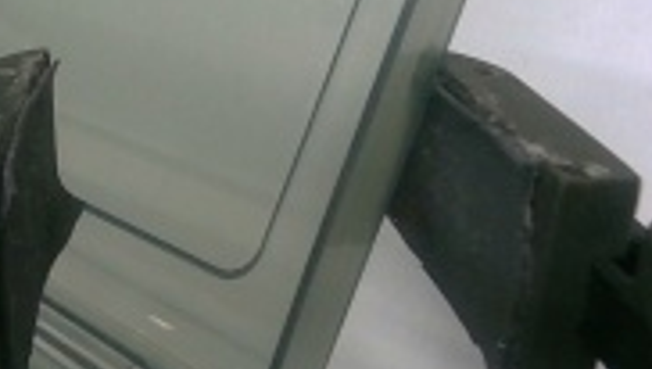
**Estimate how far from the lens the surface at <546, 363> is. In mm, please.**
79

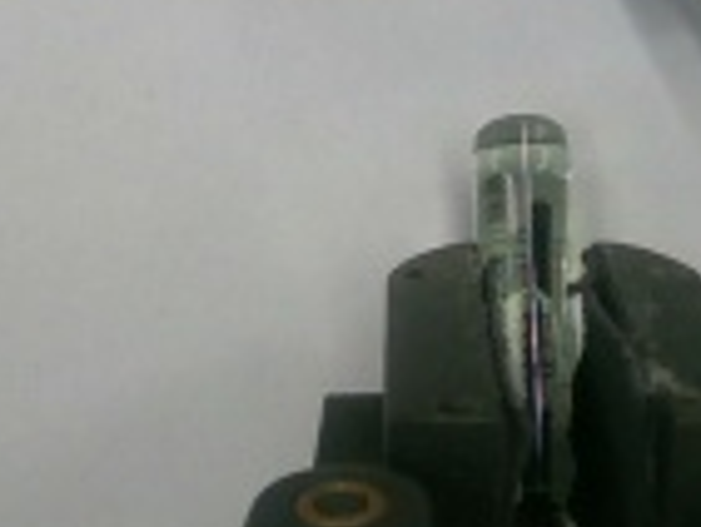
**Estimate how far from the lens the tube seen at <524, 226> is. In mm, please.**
96

